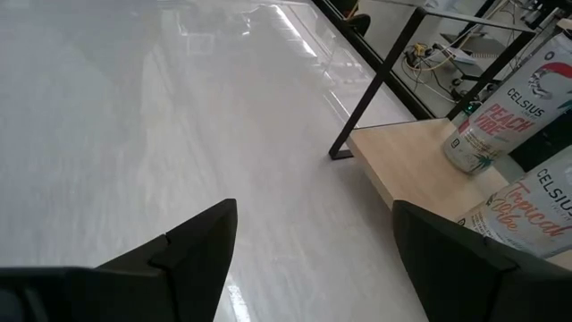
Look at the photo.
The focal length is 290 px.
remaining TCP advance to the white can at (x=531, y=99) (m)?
0.185
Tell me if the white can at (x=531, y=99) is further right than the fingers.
yes
